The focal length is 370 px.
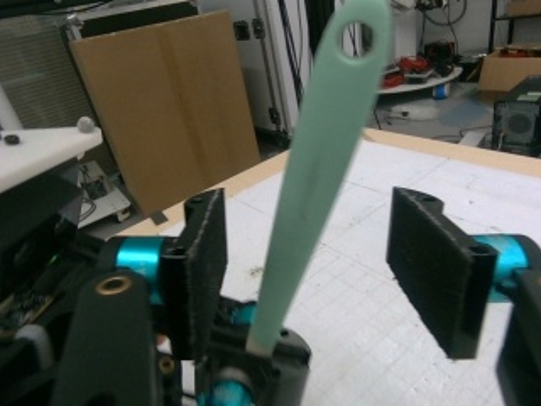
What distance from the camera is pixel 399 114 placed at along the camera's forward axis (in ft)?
8.525

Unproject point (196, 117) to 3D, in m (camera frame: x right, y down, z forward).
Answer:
(-0.369, -0.428, 1.842)

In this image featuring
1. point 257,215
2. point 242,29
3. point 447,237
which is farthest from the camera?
point 242,29

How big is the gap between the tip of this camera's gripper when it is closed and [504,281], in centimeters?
5.5

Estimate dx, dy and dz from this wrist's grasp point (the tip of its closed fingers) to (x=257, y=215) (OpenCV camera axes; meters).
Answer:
(-0.026, 0.011, 0.386)

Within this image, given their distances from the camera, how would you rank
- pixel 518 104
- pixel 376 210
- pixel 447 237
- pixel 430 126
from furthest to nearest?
pixel 430 126, pixel 518 104, pixel 376 210, pixel 447 237

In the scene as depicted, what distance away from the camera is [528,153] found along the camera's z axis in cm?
149.1

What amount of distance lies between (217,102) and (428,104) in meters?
1.639

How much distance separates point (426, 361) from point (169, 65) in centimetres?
171.4

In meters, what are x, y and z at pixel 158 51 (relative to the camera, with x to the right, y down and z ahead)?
(-0.506, -0.682, 1.647)

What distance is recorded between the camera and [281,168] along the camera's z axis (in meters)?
0.650

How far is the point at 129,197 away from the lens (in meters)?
1.993

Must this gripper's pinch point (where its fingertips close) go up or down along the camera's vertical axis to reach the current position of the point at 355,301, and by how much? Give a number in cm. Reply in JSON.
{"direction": "down", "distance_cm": 8.3}

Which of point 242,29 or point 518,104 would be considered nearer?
point 518,104

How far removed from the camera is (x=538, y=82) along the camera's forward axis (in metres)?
1.606

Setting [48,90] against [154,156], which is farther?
[48,90]

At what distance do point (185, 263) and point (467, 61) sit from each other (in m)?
3.358

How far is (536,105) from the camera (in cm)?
140.6

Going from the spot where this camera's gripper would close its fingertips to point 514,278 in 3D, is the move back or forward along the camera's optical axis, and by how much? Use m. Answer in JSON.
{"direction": "back", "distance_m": 0.042}

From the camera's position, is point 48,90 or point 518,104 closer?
point 518,104

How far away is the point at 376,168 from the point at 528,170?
192mm

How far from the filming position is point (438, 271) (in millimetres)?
82

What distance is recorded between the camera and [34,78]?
2267 mm

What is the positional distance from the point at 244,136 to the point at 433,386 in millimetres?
1866

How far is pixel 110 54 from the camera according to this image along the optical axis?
1556 millimetres

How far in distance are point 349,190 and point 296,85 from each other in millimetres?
933

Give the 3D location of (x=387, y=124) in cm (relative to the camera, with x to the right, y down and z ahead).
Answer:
(79.4, -53.1, 247.7)
